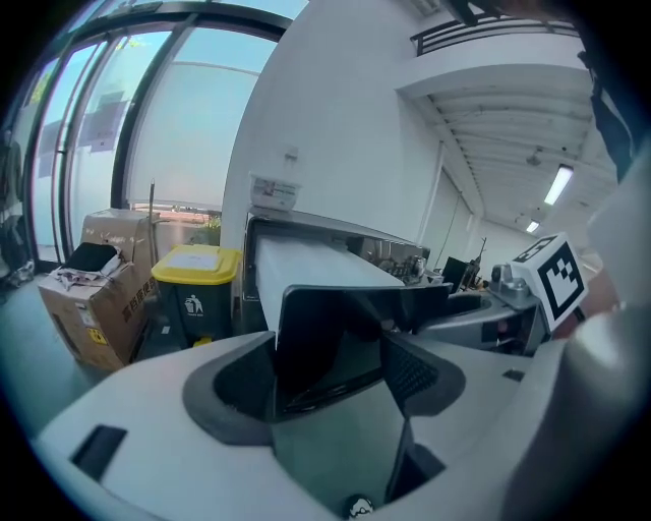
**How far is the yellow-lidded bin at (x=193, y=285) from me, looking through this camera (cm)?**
50.0 cm

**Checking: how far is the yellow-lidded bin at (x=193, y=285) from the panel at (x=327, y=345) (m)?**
0.689 m

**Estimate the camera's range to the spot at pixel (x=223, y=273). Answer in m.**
0.566 m

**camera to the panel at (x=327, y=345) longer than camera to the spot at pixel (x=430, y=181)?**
No

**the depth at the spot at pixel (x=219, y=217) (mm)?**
997 mm

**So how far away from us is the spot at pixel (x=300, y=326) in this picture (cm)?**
7.7 cm

